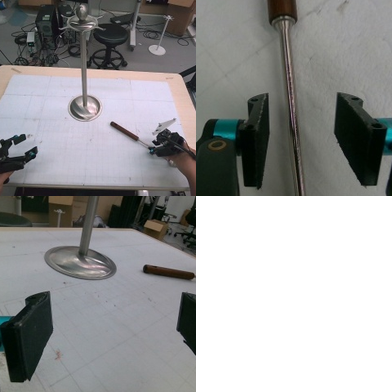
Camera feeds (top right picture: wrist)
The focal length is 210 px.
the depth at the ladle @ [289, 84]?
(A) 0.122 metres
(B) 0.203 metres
(A) 0.122 metres
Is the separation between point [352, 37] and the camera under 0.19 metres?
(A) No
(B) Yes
(B) Yes
